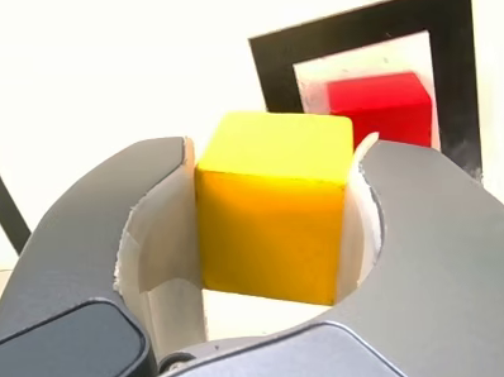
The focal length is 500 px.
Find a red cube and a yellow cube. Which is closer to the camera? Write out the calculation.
Red cube: pixel (390, 105), depth ≈ 20.4 cm
Yellow cube: pixel (280, 233), depth ≈ 11.1 cm
Depths: 11.1 < 20.4
Closer: yellow cube
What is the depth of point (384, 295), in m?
0.07
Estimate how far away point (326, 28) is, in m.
0.23
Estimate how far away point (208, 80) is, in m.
0.25
